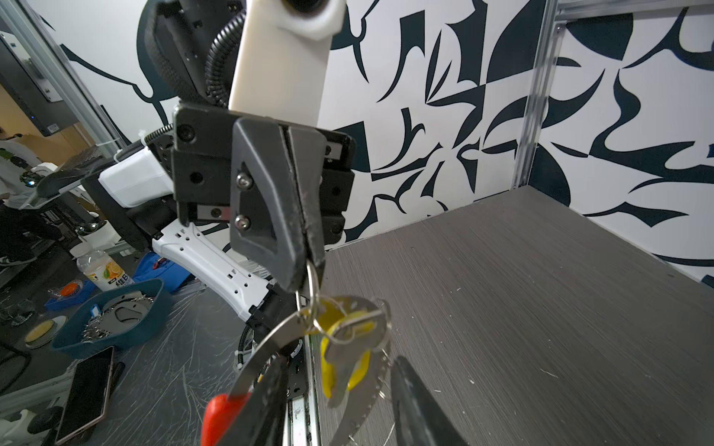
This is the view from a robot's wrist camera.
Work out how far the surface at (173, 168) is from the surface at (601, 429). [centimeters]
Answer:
Estimated: 56 centimeters.
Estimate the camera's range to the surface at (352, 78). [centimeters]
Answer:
It's 58 centimeters away.
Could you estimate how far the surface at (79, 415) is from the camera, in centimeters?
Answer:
I'd say 48 centimeters.
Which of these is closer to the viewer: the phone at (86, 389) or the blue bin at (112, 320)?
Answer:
The phone is closer.
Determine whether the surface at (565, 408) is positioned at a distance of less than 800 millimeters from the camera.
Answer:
Yes
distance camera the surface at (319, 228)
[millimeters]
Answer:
Estimated at 92 millimeters.
